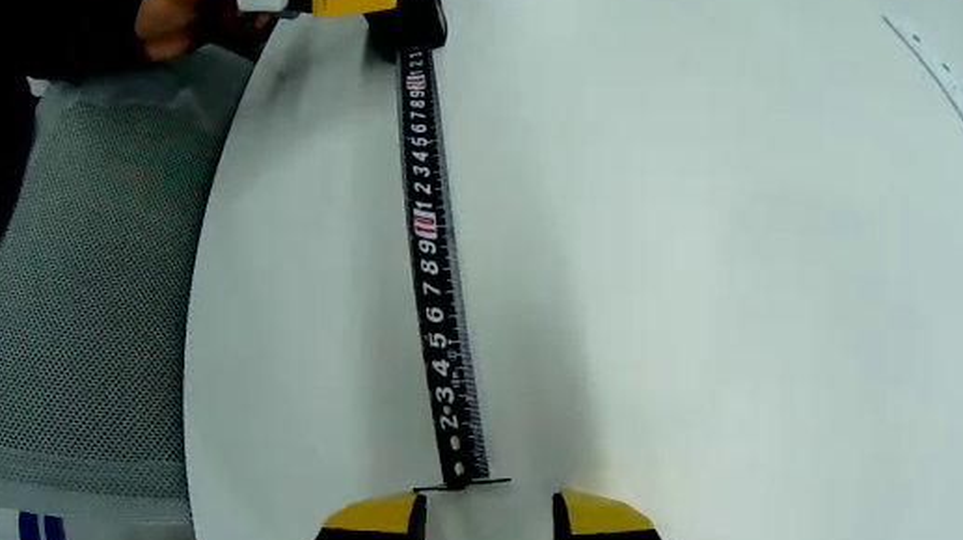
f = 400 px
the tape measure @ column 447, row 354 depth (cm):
14.6
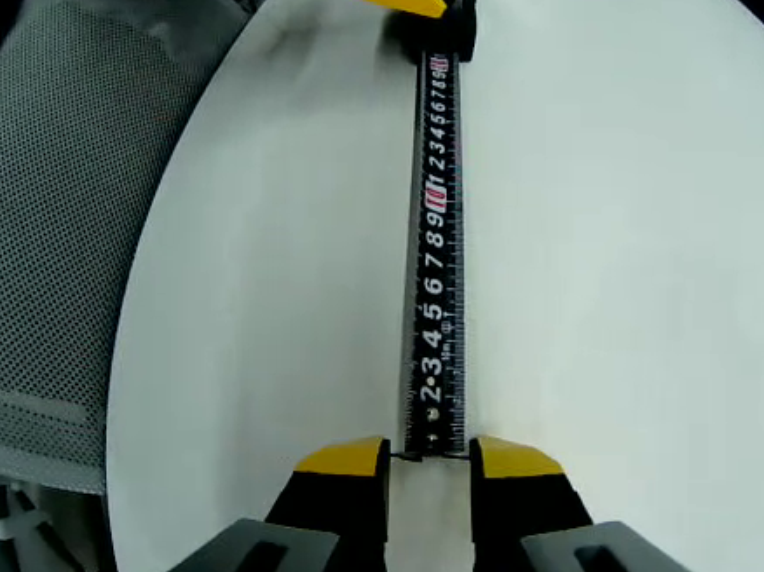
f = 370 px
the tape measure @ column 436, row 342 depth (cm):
13.5
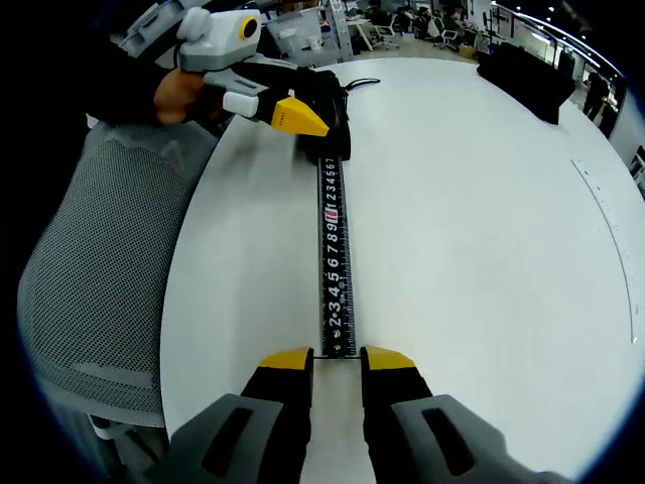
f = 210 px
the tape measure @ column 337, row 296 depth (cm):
13.5
